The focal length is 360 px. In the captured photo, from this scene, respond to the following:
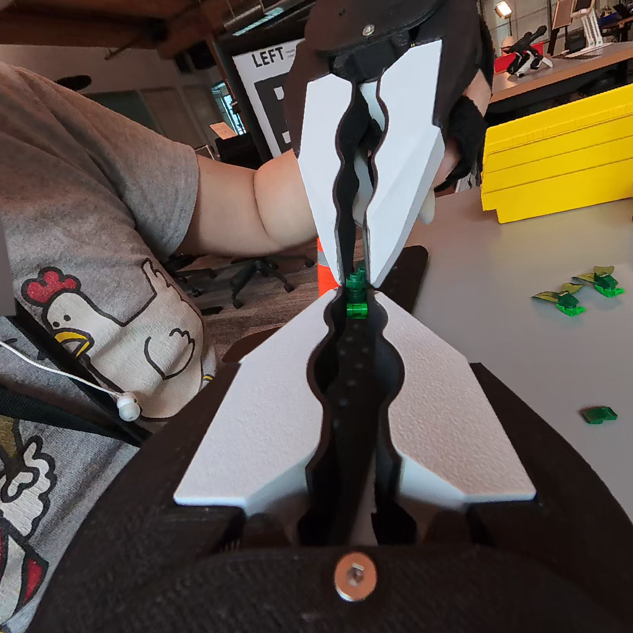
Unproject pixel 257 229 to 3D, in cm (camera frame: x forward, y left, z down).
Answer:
(44.0, 6.5, -10.3)

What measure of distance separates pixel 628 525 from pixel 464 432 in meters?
0.030

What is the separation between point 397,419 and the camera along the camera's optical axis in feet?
0.253

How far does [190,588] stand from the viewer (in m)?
0.051

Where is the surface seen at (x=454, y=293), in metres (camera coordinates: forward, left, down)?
(0.386, -0.155, -0.026)

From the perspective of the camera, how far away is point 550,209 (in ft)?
1.497

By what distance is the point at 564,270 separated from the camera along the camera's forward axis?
0.340 m

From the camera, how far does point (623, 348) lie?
23.4 centimetres

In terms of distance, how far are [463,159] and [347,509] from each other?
20.0 centimetres

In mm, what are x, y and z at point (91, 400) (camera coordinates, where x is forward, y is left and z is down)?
(247, 137, 52)

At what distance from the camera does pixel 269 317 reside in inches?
91.47

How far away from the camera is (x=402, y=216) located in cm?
13.8

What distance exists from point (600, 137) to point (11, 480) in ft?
1.989

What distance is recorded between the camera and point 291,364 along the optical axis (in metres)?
0.096

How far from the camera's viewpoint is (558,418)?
0.694 ft
